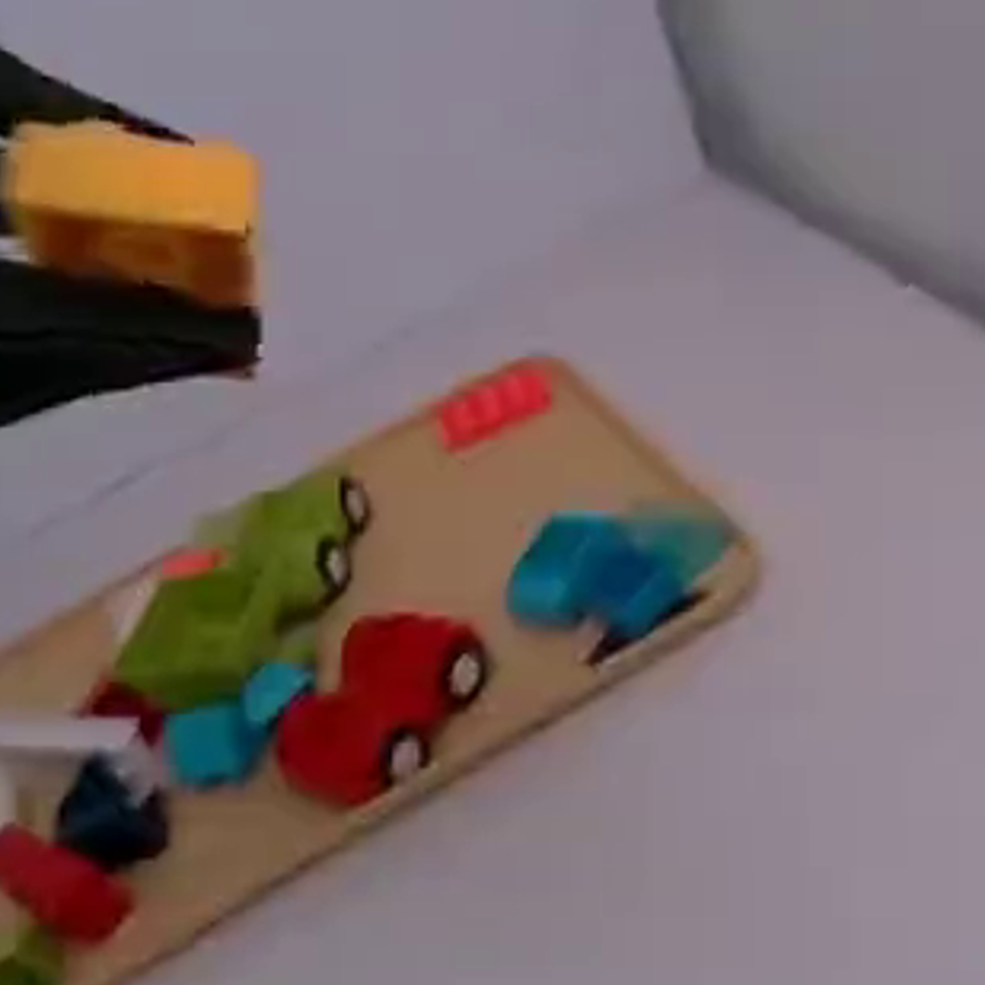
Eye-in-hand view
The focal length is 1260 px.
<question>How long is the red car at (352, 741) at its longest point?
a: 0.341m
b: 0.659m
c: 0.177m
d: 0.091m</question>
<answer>d</answer>
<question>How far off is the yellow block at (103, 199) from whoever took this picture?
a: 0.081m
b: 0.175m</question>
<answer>b</answer>
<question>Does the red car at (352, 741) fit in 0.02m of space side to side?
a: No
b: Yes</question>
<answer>a</answer>
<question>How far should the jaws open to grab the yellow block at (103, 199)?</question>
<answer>0.022m</answer>
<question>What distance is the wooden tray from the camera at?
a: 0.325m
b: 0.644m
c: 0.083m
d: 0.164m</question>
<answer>b</answer>
